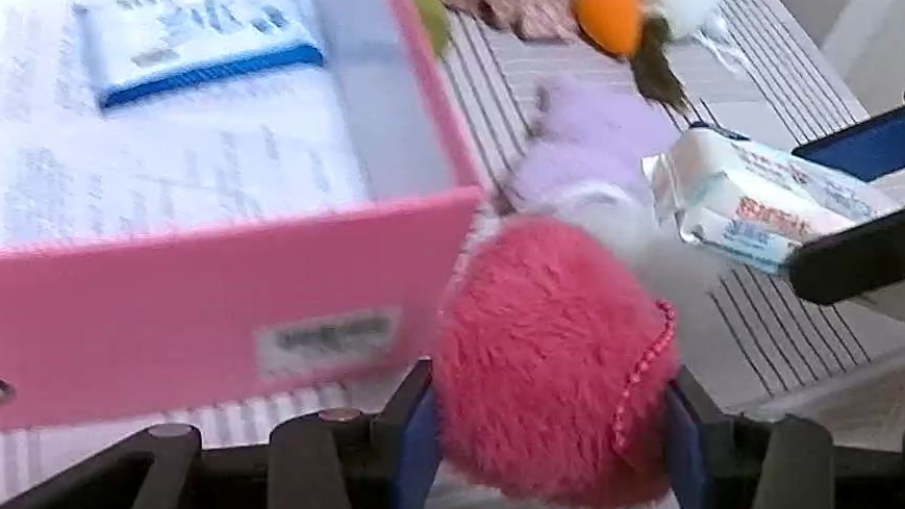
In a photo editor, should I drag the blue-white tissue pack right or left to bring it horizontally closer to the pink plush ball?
Right
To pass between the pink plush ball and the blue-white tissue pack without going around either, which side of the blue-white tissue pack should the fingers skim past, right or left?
Right
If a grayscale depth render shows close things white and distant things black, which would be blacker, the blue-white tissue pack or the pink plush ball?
The blue-white tissue pack
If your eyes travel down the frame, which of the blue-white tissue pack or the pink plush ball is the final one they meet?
The pink plush ball
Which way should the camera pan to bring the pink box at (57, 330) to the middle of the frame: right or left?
Left
